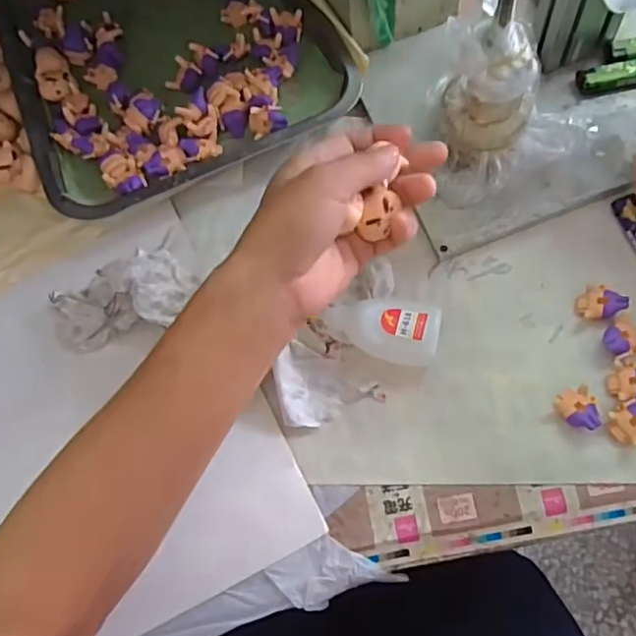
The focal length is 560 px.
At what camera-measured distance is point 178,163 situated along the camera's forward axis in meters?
0.448

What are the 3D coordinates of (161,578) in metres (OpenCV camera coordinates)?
(-0.098, 0.167, 0.366)

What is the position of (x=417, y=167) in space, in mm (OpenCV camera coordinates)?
(62, -92, 340)

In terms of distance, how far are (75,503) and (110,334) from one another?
0.558 feet

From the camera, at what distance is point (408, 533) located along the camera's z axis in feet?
1.181

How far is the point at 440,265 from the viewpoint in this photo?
0.418 m

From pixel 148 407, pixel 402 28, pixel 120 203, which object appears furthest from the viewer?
pixel 402 28

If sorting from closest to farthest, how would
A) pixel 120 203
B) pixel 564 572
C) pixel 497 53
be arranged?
pixel 497 53 < pixel 120 203 < pixel 564 572

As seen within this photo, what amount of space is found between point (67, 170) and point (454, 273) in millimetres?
315

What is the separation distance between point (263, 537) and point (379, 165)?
243mm

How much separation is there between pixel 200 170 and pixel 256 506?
0.830ft

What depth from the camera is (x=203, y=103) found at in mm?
446

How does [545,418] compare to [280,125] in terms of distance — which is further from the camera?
[280,125]

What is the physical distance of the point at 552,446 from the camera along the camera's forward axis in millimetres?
360

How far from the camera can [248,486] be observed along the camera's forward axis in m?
0.371

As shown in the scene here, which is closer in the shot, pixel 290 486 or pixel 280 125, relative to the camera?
pixel 290 486

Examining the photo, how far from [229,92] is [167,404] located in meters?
0.278

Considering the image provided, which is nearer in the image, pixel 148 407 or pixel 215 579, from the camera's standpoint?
pixel 148 407

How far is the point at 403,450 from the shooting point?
37.7cm

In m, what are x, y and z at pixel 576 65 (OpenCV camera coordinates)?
(0.213, -0.206, 0.446)

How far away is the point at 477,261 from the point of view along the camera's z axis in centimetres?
41.5

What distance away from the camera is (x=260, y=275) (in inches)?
11.33

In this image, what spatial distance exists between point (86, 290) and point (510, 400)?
0.325 meters
